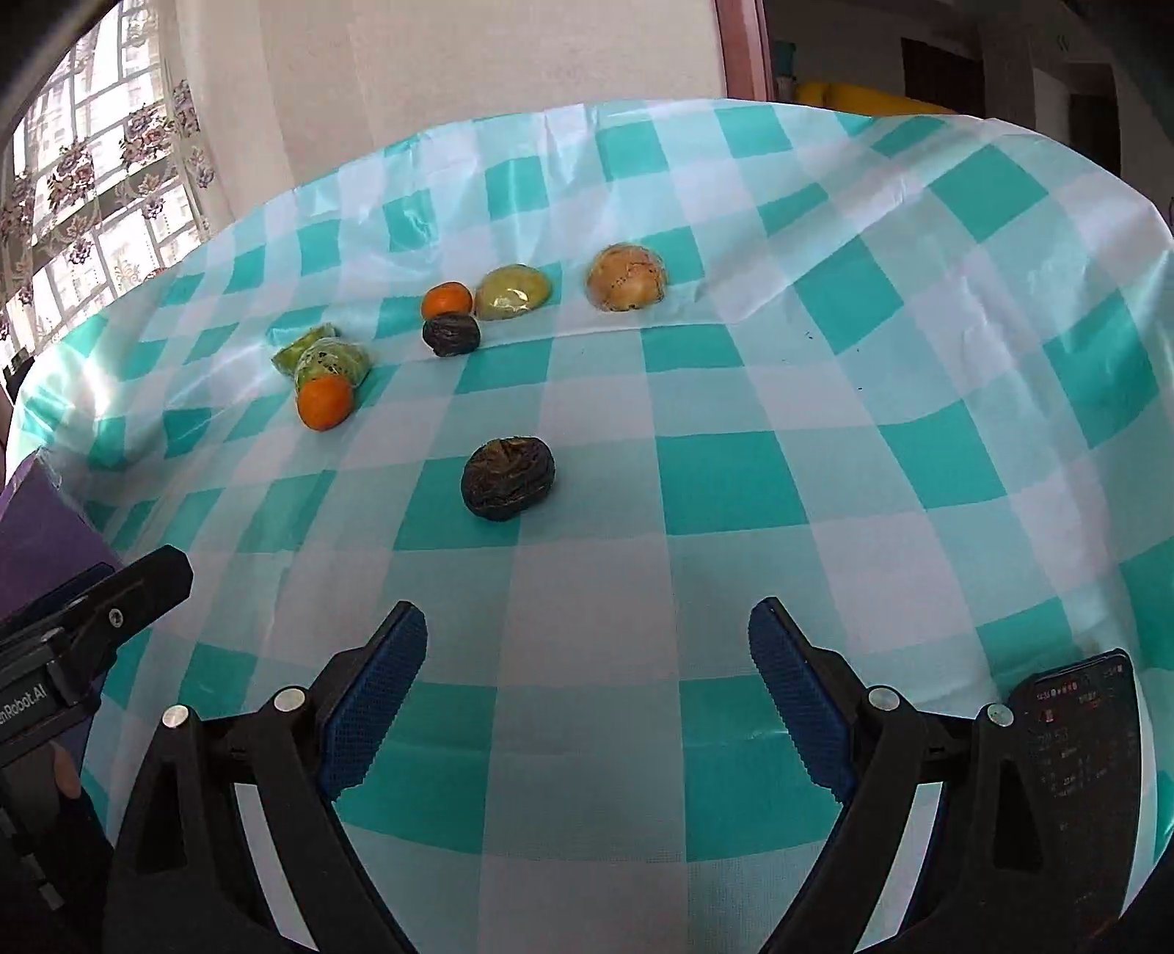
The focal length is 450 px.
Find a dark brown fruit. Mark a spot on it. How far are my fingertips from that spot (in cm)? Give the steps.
Where the fingertips would meet: pixel (594, 611), depth ~ 12.9 cm
Dark brown fruit: pixel (507, 475), depth ~ 17.2 cm
Ahead = object depth - fingertip depth = 17.2 - 12.9 = 4.3 cm
Right of the fingertips ~ -3.3 cm
Down from the fingertips ~ -4.1 cm
Distance = sqrt(ahead**2 + right**2 + down**2) = sqrt(4.3**2 + (-3.3)**2 + (-4.1)**2) = 6.8 cm
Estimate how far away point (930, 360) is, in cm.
17.7
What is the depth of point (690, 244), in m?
0.312
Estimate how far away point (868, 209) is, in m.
0.189
